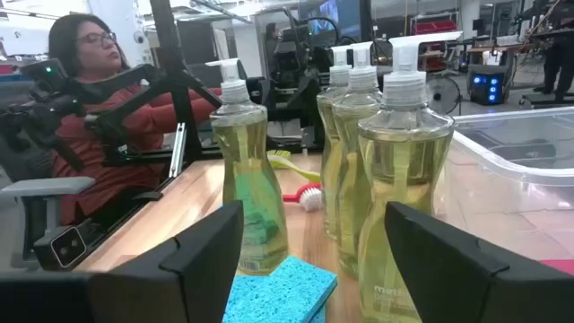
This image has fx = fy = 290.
[request] How distant is the spot at pixel (176, 240) from the spot at pixel (565, 177) in inches? A rough figure will do. Number only.
[reply] 9
[request] In terms of depth, which comes first from the camera: the spot at pixel (437, 261) or the spot at pixel (313, 209)?
[reply] spot at pixel (437, 261)
[request] distance from camera to the spot at pixel (190, 129) in inches? A rough figure will do. Number only.
[reply] 29
